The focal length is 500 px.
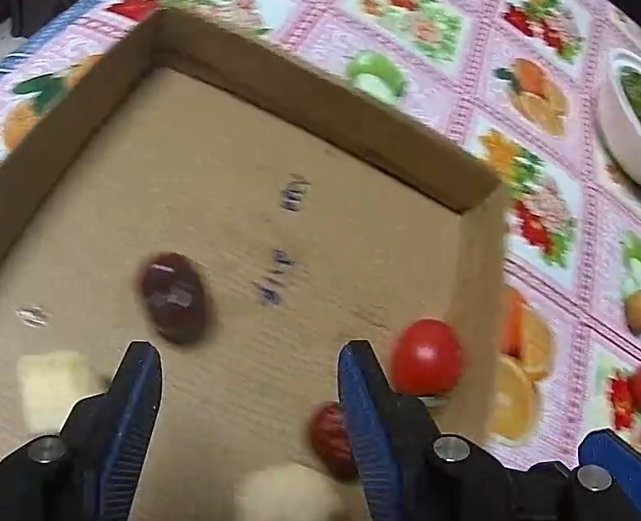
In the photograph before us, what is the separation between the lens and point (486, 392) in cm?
19.4

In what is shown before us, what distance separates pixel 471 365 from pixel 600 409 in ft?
0.409

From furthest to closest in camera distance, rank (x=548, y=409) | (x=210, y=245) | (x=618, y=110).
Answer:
(x=618, y=110) > (x=548, y=409) > (x=210, y=245)

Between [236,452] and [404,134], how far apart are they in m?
0.172

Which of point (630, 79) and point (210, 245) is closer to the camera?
point (210, 245)

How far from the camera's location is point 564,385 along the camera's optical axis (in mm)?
256

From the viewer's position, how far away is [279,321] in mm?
206

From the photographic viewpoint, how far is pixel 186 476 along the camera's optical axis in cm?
16.3

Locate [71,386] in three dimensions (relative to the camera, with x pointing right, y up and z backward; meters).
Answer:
(-0.074, -0.040, -0.135)

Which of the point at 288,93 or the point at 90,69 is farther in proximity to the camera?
the point at 288,93

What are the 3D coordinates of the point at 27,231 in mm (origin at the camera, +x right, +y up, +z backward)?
(-120, 11, -179)

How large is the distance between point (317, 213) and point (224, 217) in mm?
46

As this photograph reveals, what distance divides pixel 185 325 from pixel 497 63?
34.2 centimetres

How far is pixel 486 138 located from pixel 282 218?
6.93 inches

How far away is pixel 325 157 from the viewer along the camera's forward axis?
0.847 ft

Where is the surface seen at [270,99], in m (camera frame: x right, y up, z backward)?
(-0.025, 0.085, -0.252)

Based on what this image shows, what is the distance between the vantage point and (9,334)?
0.159 meters

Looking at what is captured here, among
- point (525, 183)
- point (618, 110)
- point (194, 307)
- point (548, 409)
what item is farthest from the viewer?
point (618, 110)

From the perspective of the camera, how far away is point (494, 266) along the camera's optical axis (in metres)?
0.231

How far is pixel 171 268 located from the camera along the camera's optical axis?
0.175 meters

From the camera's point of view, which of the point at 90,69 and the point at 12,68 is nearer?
the point at 90,69

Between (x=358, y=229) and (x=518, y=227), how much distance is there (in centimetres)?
12.0

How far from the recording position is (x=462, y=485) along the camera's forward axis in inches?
2.82
